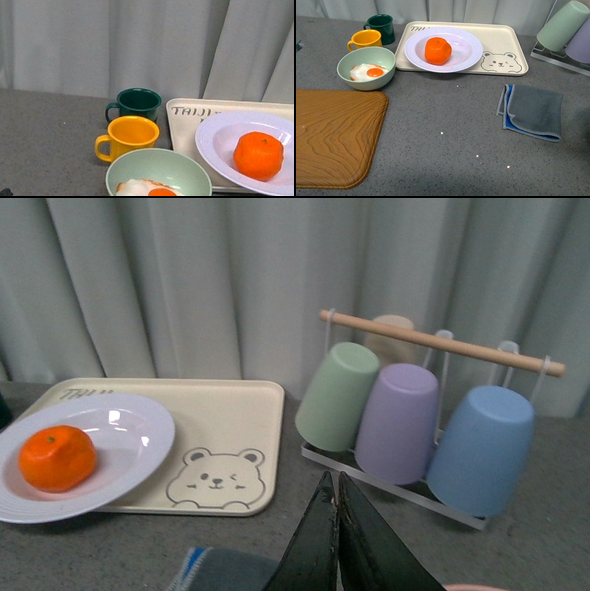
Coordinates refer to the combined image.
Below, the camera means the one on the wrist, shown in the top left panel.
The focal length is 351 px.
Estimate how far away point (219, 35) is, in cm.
66.4
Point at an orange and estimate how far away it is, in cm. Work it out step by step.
Pixel: (259, 156)
Edge pixels: (236, 148), (282, 164)
Size in pixels = sqrt((282 - 236)**2 + (164 - 148)**2) = 49 px
Actual size ~ 7.0 cm
Distance = focal length * actual size / size in pixels = 351 * 7.0 / 49 = 50.1 cm
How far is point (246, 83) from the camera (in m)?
0.701
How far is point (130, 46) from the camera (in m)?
0.682
